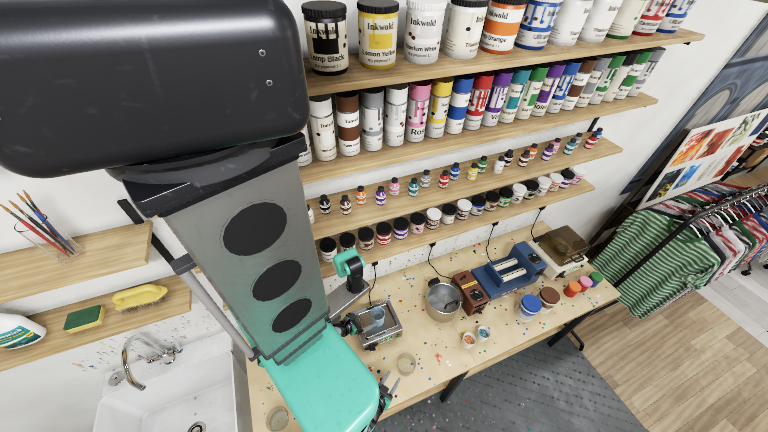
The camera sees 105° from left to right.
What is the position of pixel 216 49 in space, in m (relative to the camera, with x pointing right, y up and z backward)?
(-0.113, 0.112, -0.200)

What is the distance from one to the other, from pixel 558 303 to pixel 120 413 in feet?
7.711

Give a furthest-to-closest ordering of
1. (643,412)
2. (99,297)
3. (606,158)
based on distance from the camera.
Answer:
(643,412), (606,158), (99,297)

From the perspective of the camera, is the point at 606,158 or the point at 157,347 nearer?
the point at 157,347

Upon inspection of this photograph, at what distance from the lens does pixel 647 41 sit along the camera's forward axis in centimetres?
106.5

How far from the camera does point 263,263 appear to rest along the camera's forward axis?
418mm

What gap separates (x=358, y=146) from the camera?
95.0 cm

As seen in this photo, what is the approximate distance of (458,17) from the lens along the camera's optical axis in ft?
2.643

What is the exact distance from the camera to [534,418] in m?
2.080

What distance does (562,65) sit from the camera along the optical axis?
1049mm

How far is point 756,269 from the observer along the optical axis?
303.9 cm

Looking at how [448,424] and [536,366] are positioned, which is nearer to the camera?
[448,424]

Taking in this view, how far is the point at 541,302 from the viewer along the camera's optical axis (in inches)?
65.15

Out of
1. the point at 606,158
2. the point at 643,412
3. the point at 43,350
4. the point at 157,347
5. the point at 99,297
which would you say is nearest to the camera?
the point at 43,350

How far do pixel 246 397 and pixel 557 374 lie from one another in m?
2.193

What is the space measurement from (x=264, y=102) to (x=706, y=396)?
3.485 meters

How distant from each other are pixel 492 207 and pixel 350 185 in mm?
758

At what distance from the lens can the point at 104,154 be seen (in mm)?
217

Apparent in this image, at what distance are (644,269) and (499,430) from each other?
141.6 centimetres

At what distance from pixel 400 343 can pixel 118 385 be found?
4.387 ft

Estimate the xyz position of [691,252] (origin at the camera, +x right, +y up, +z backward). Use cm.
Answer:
(167.4, -19.9, -162.0)

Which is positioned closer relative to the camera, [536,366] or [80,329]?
[80,329]

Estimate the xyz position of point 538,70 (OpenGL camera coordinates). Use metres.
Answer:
(0.536, 0.505, -1.033)
